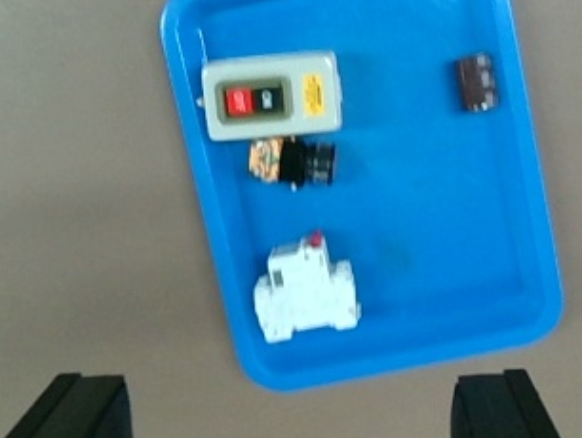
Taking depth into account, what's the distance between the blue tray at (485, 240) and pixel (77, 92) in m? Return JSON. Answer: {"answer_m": 0.357}
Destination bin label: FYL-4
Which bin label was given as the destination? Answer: The destination bin label is FYL-4.
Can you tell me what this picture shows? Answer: It shows a blue tray on a plain brownish-grey surface, holding a grey switch box with red and black buttons, a white breaker-like module, a black part with an orange-tan end and a small dark cylinder, with two dark gripper jaws at the bottom edge.
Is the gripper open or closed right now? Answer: The gripper is open, with its two dark jaws spread wide apart.
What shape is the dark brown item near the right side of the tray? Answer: It is a short cylinder.
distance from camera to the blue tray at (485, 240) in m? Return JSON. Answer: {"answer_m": 0.606}
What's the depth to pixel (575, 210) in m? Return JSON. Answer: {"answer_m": 0.594}
